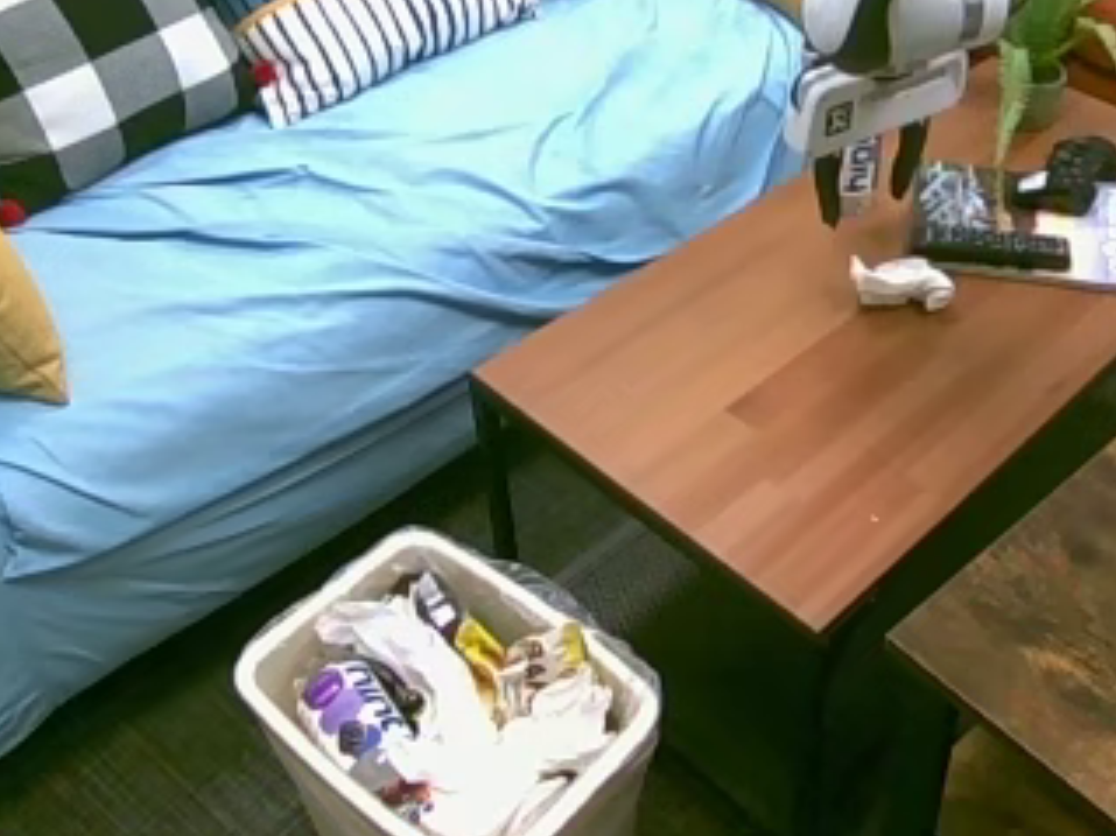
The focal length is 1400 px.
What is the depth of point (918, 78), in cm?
131.4
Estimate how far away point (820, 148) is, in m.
1.27
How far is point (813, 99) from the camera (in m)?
1.24
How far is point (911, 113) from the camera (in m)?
1.33
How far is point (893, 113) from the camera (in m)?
1.31
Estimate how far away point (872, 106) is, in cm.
129.0
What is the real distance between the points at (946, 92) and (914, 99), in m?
0.04
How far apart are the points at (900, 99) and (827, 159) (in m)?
0.09
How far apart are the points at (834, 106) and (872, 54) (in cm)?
16.5
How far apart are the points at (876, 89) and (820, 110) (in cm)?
6.9
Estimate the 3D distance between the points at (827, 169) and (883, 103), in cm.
8.1
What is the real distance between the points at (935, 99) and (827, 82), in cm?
14.4
